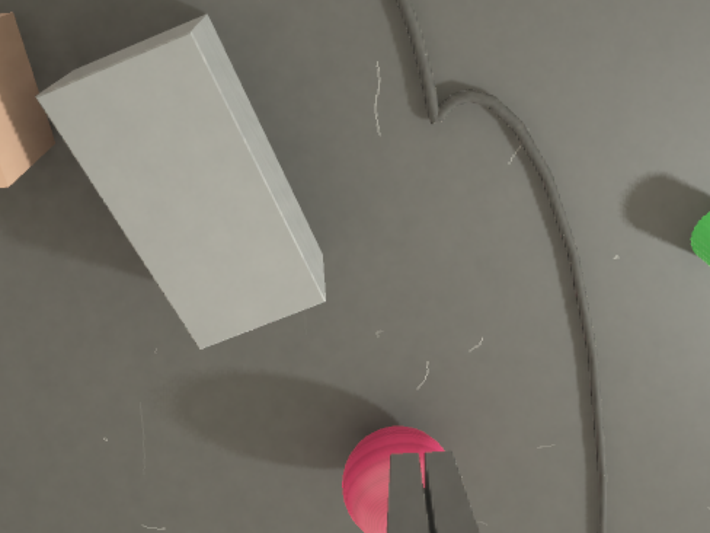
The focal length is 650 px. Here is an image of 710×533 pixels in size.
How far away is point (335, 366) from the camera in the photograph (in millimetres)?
226

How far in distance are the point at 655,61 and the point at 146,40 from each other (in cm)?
14.0

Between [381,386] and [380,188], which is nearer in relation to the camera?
[380,188]

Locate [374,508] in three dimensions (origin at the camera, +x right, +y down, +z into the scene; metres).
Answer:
(0.006, 0.079, 0.209)

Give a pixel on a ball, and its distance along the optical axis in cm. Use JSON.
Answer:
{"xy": [374, 474], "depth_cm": 21.1}

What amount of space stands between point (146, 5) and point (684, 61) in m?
0.149

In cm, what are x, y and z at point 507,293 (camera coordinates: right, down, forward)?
(5.1, 0.9, 21.7)

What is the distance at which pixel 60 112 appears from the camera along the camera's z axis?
5.93 inches

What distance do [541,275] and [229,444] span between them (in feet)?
0.417

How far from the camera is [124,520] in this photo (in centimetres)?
25.2

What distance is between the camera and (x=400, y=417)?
0.783 feet

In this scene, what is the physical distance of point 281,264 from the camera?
17.2cm

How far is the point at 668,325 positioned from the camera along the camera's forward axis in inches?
9.00

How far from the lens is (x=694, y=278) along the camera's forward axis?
22.0 centimetres

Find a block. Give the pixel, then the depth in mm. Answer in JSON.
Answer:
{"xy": [191, 181], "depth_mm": 160}

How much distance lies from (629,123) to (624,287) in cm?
5.8

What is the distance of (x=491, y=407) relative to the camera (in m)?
0.240
